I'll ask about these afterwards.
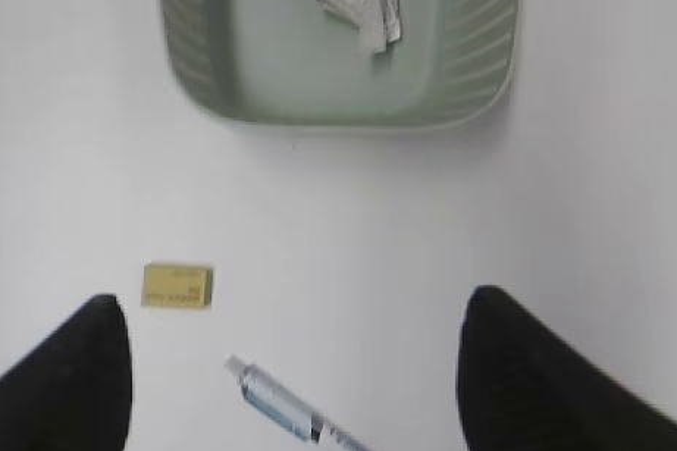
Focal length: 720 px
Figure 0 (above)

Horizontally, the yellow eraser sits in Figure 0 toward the left.
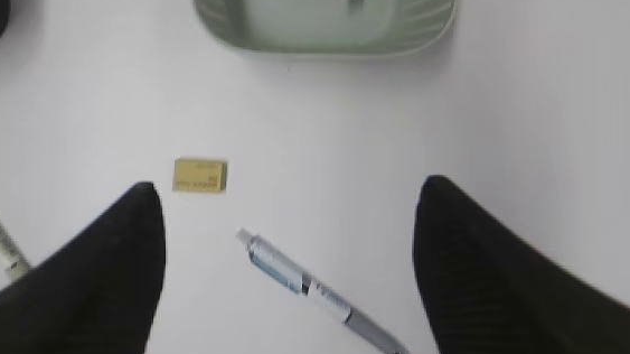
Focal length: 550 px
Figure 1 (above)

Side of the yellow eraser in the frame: left.
